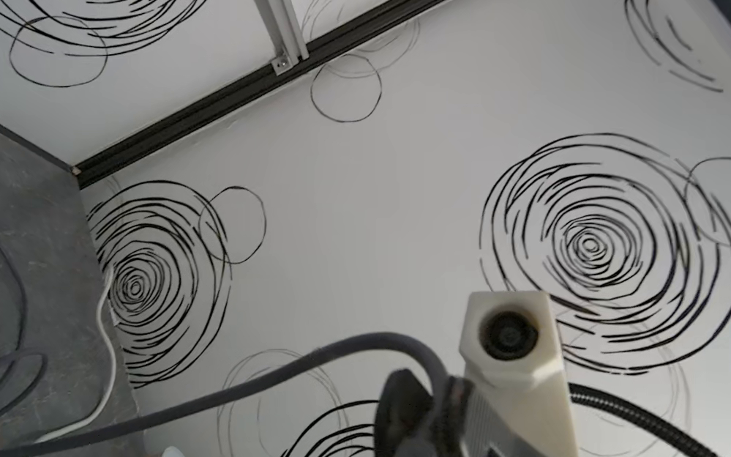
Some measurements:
Q1. Tell me the distance between the camera and the point at (465, 168).
A1. 77.3 centimetres

Q2. Estimate the distance that separates the point at (465, 168) and the point at (257, 195).
A2. 32.9 centimetres

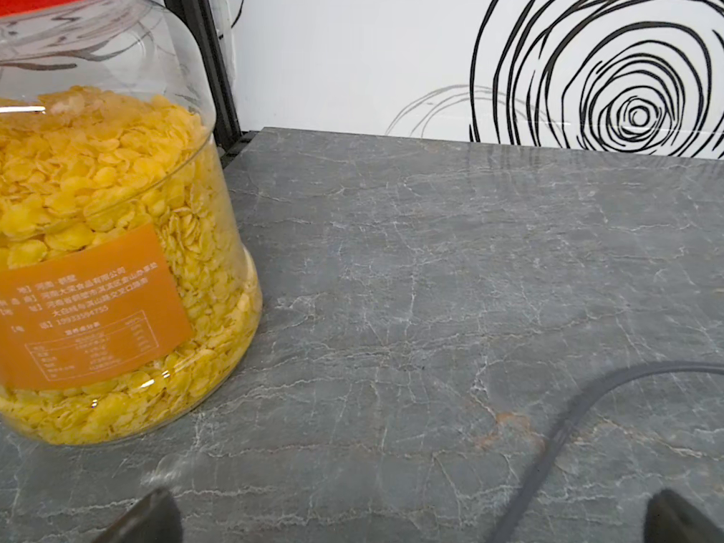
Q3. Tell me the distance between the camera and the point at (330, 334).
A3. 29.2 centimetres

Q4. Estimate the distance that separates the point at (21, 370) and the point at (306, 200).
A4. 22.6 centimetres

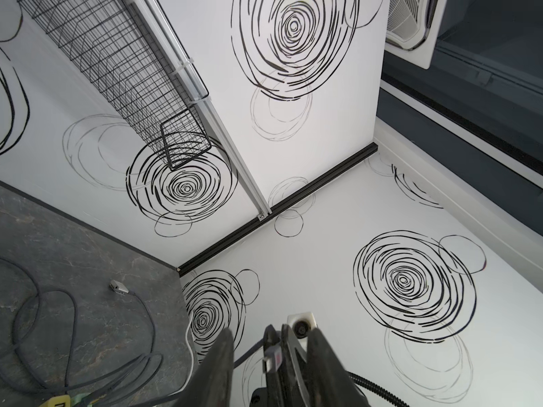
Q5. Tell me the distance between the camera and the point at (478, 32).
A5. 181.5 centimetres

Q6. Estimate the distance that separates the point at (25, 203) and the point at (275, 187).
A6. 66.2 centimetres

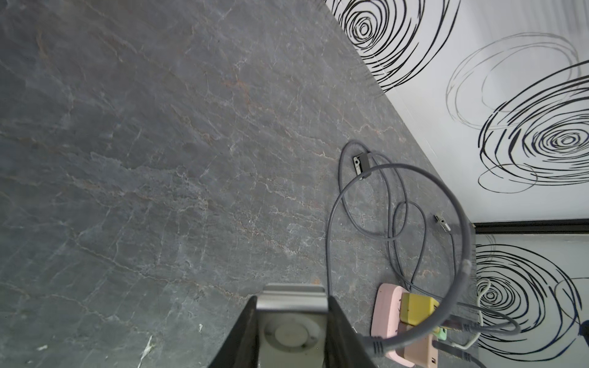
Q7. Tell me the distance between the camera and the point at (149, 353).
A7. 16.3 centimetres

Q8. Estimate the distance that separates the point at (61, 220) and the point at (279, 256).
A8. 18.9 centimetres

